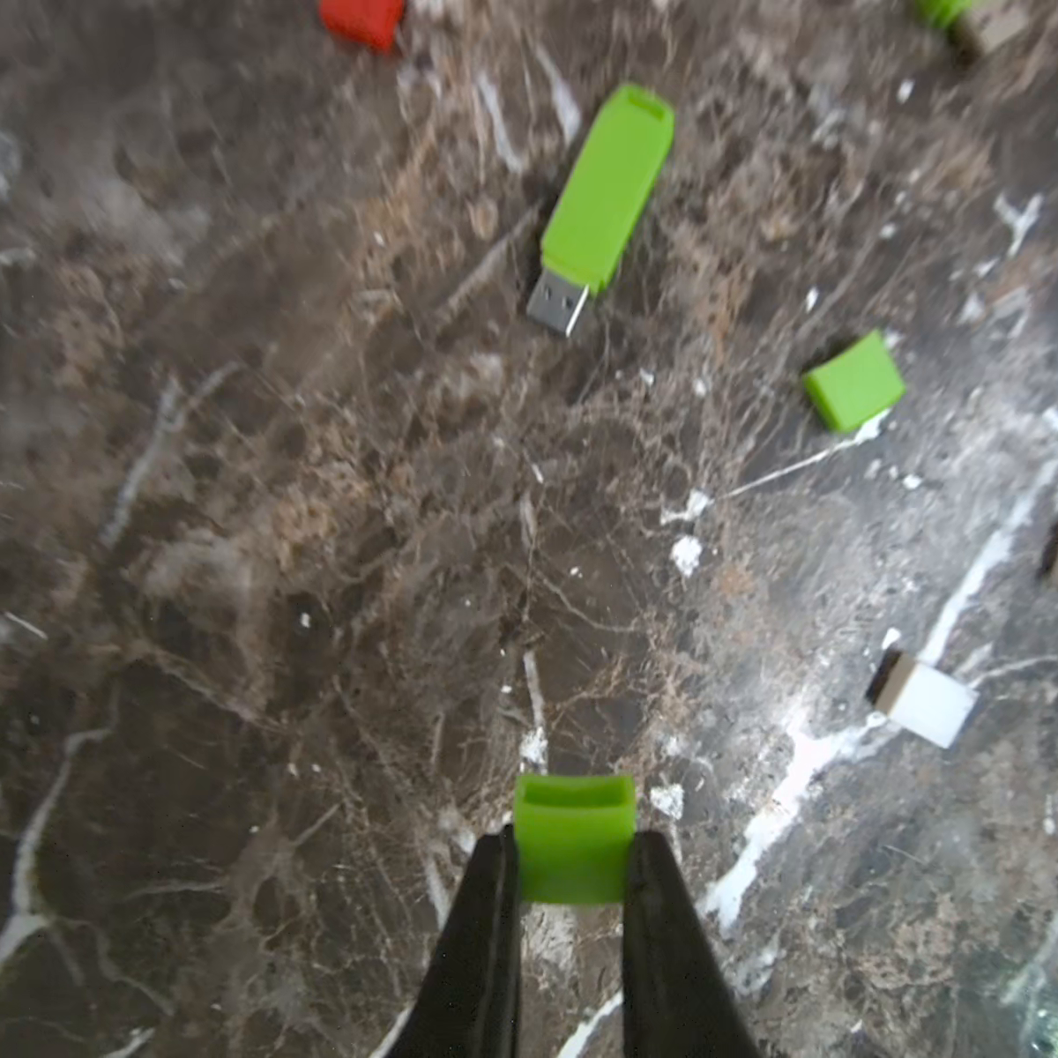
Tell me the width of the green usb drive at (606, 182) in the real world. (in cm) Tell me briefly.
Close to 2 cm.
How much distance separates the camera from the green cap at (572, 824) in cm? Tell me briefly.
Close to 9 cm.
Please compute the straight-line distance between the marble table at (189, 552) and the green cap at (572, 824). (in cm) Tell me briefly.
That's roughly 13 cm.
